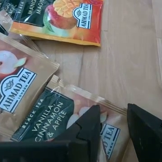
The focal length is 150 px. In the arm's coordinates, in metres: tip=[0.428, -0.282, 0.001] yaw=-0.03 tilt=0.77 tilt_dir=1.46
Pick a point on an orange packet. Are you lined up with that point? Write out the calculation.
Orange packet: at (61, 20)
Going straight down, the gripper lands at: (112, 107)
Error right in the image ≈ -0.044 m
Error up in the image ≈ 0.078 m
Image right, in the arm's axes = (cos(yaw), sin(yaw)) = (cos(-0.03), sin(-0.03)) = (1.000, -0.030)
Image up, in the arm's axes = (-sin(yaw), cos(yaw)) = (0.030, 1.000)
Move = error right × image right + error up × image up = -0.044 × (1.000, -0.030) + 0.078 × (0.030, 1.000) = (-0.042, 0.079) m
Goal = tip + move = (0.428, -0.282) + (-0.042, 0.079) = (0.386, -0.203) m
Length of the move = √((-0.042)² + 0.079²) = 0.089 m
Lined up (within 0.02 m)? 0.089 ≥ 0.02, so no
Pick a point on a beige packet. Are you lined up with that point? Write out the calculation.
Beige packet: at (3, 85)
Going straight down, the gripper lands at: (112, 107)
Error right in the image ≈ -0.078 m
Error up in the image ≈ 0.013 m
Image right, in the arm's axes = (cos(yaw), sin(yaw)) = (cos(-0.03), sin(-0.03)) = (1.000, -0.030)
Image up, in the arm's axes = (-sin(yaw), cos(yaw)) = (0.030, 1.000)
Move = error right × image right + error up × image up = -0.078 × (1.000, -0.030) + 0.013 × (0.030, 1.000) = (-0.078, 0.015) m
Goal = tip + move = (0.428, -0.282) + (-0.078, 0.015) = (0.350, -0.267) m
Length of the move = √((-0.078)² + 0.015²) = 0.079 m
Lined up (within 0.02 m)? 0.079 ≥ 0.02, so no
